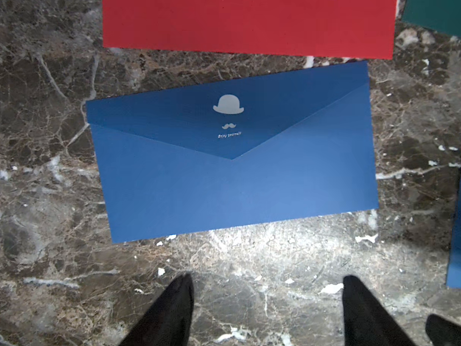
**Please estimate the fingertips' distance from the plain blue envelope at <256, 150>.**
11.7 centimeters, roughly.

